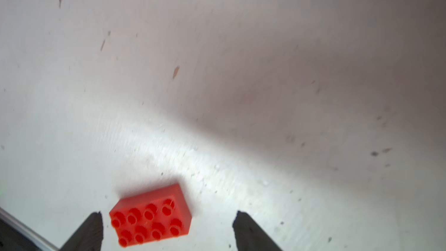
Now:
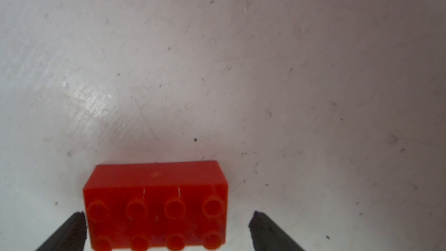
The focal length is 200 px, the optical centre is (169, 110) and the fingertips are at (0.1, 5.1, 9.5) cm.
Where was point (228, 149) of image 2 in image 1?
[182, 174]
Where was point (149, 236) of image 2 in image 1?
[142, 233]
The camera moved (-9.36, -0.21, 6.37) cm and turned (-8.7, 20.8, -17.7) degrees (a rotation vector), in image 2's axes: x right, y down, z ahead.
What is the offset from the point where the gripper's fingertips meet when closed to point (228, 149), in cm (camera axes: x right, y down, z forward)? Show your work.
Match in image 1: (182, 174)
Lens distortion: small
With the camera's turn undone = (182, 174) rotated by (8.7, -20.8, 17.7) degrees = (93, 134)
Shift in x = 93 − 228 = -135 px
Pixels from centre = 93 − 169 = -76 px
Depth = (focal length × move right − pixels from centre × move ahead) / shift = (200 × (-9.36) − (-76) × 6.37) / (-135) = (-1872 − (-484.12)) / (-135) = -1387.88 / (-135) = 10.3 cm
Right of the camera = (x − centre x) × depth / focal length = (228 − 169) × 10.3 / 200 = 3.0 cm
Down from the camera = (y − centre y) × depth / focal length = (149 − 110) × 10.3 / 200 = 2.0 cm
Offset = (right, down, depth) − fingertips = (3.0, 2.0, 10.3) − (0.1, 5.1, 9.5) = (2.9, -3.1, 0.8) cm
If I closed now, would that point be between the fingertips? no
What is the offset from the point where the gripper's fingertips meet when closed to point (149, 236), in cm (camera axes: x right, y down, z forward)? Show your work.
Match in image 1: (142, 233)
Lens distortion: small
With the camera's turn undone = (142, 233) rotated by (8.7, -20.8, 17.7) degrees = (31, 184)
Shift in x = 31 − 149 = -118 px
Pixels from centre = 31 − 169 = -138 px
Depth = (focal length × move right − pixels from centre × move ahead) / shift = (200 × (-9.36) − (-138) × 6.37) / (-118) = (-1872 − (-879.06)) / (-118) = -992.94 / (-118) = 8.4 cm
Right of the camera ≈ -0.8 cm
Down from the camera ≈ 4.9 cm
Offset = (right, down, depth) − fingertips = (-0.8, 4.9, 8.4) − (0.1, 5.1, 9.5) = (-0.9, -0.2, -1.1) cm
If I closed now, would that point be between the fingertips? yes
